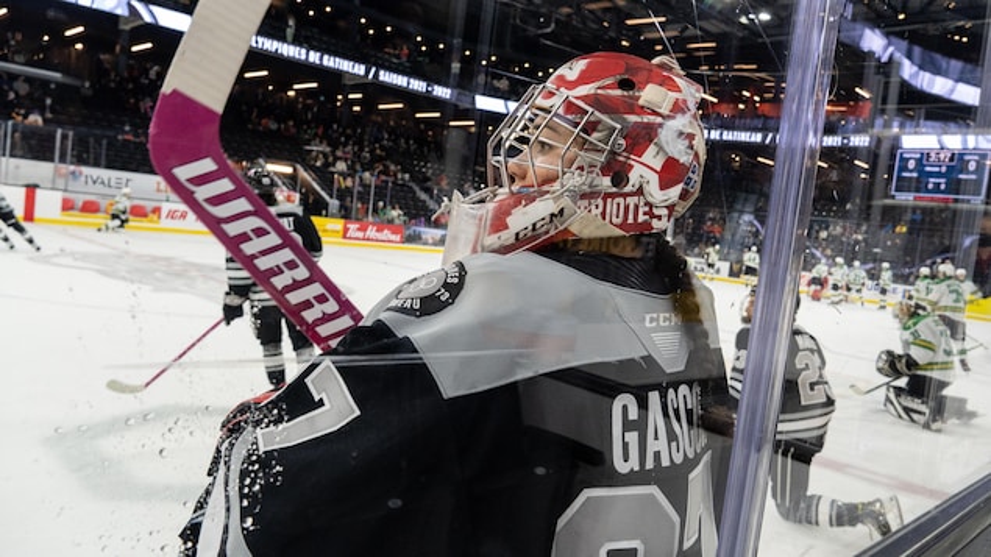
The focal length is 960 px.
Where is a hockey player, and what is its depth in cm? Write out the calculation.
Position in the image: (807, 439)
Edges: (751, 295), (873, 535)
Apparent span = √((873 − 751)² + (535 − 295)²) = 269 px
Real span ≈ 139.6 cm
Depth = focal length × real span ÷ apparent span = 960 × 139.6 ÷ 269 = 498.2 cm
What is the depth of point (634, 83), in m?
3.086
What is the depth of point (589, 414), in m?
2.732
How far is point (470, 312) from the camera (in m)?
2.518
